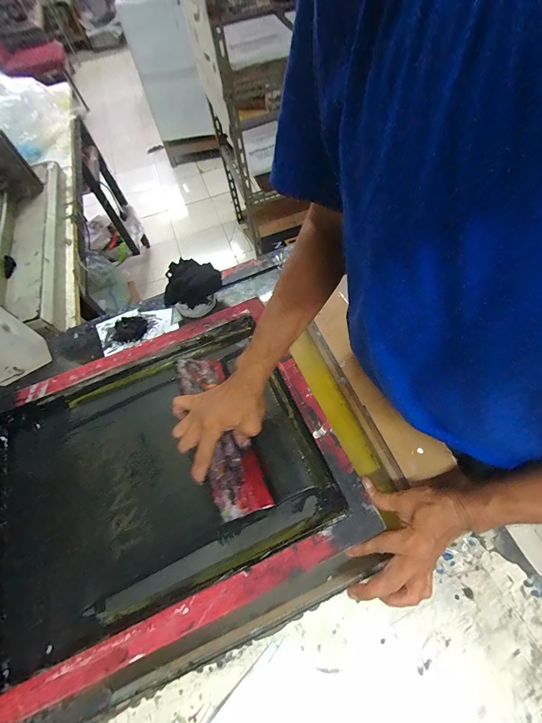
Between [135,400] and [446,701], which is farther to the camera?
[135,400]

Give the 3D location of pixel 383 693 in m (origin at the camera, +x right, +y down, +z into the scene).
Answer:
(0.123, 0.362, 0.334)

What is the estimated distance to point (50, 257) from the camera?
0.732 metres

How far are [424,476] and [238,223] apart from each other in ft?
5.695

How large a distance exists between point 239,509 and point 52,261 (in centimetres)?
73.2

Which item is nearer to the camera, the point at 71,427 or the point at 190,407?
the point at 190,407

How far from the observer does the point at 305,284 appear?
1.330ft

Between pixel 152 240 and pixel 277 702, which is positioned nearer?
pixel 277 702

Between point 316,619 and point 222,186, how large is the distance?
7.121 ft

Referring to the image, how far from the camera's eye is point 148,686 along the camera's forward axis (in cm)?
35.1

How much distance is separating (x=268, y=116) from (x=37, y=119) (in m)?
0.967

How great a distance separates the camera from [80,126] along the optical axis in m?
1.153

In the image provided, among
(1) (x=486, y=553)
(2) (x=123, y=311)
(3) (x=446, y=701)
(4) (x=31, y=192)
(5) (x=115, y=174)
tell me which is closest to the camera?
(3) (x=446, y=701)

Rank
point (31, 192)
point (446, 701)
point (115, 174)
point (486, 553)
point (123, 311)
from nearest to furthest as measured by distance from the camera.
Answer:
point (446, 701) → point (486, 553) → point (123, 311) → point (31, 192) → point (115, 174)

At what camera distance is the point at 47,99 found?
99.8 cm

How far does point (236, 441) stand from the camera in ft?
1.442

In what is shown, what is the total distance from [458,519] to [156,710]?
1.318 ft

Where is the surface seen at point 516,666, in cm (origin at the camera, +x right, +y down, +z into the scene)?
(26.9, 33.4, 33.6)

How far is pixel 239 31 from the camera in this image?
103.6 centimetres

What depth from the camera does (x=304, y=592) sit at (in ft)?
1.262

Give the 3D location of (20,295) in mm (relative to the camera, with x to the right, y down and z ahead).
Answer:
(-527, -138, 645)

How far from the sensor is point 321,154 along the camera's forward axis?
1.036 ft

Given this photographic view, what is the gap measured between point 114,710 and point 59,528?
8.44 inches
